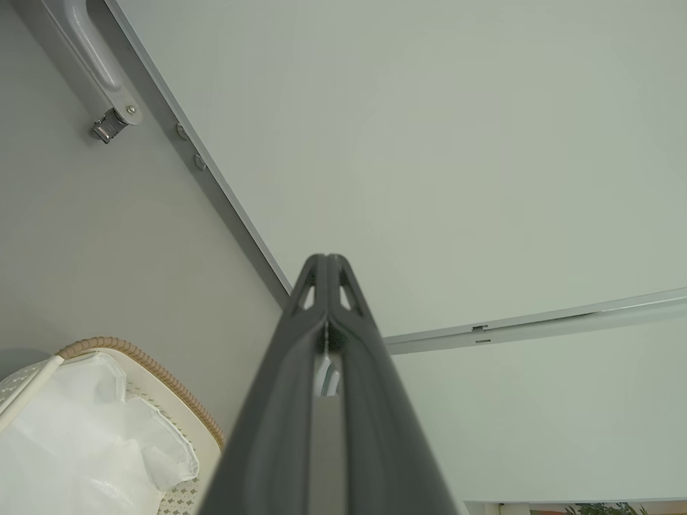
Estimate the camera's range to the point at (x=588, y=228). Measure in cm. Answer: approximately 66.8 cm
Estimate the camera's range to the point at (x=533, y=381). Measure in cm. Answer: approximately 96.4 cm
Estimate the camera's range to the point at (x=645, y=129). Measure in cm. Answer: approximately 54.1 cm
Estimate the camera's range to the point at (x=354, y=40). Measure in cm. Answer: approximately 52.4 cm
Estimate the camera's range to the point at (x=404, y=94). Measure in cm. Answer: approximately 56.3 cm
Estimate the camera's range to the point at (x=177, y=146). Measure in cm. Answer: approximately 70.4 cm
